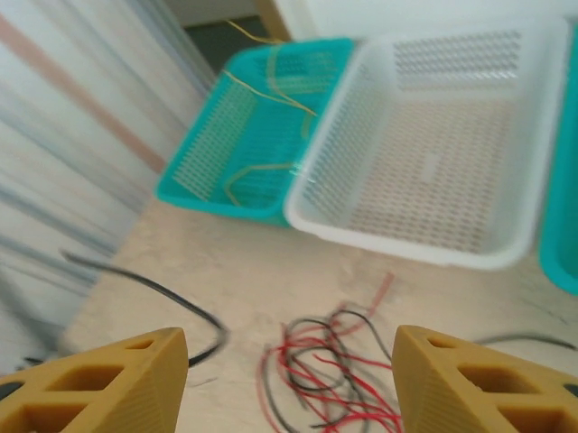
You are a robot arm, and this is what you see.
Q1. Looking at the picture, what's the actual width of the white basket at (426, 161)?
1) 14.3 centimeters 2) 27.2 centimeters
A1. 2

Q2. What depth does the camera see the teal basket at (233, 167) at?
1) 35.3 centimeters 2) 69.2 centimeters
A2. 2

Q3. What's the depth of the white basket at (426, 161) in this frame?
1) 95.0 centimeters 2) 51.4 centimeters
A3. 2

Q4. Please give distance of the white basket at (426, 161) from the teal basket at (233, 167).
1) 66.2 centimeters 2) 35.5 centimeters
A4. 2

